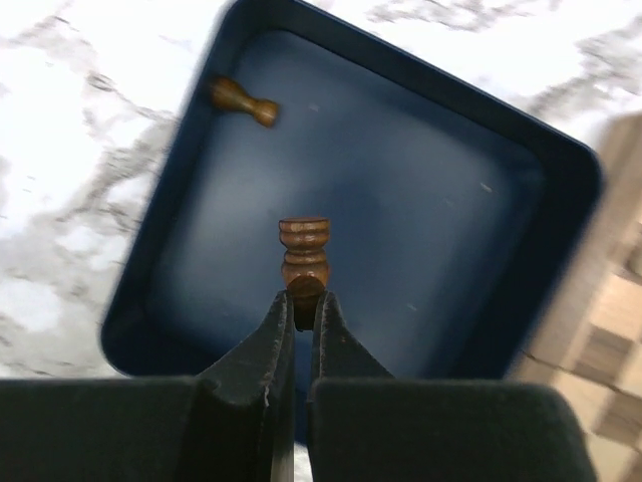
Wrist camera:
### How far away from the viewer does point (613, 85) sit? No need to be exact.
9 inches

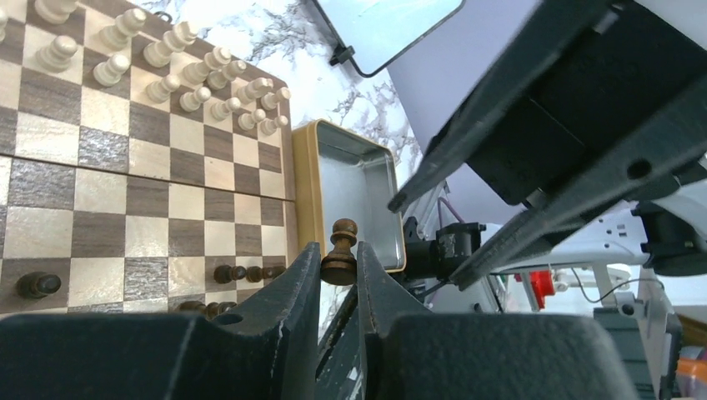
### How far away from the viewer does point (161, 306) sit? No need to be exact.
10 inches

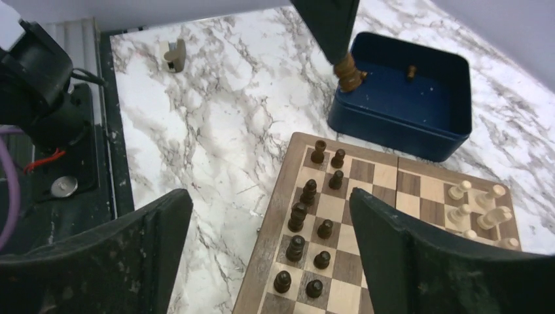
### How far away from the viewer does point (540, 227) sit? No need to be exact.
14 inches

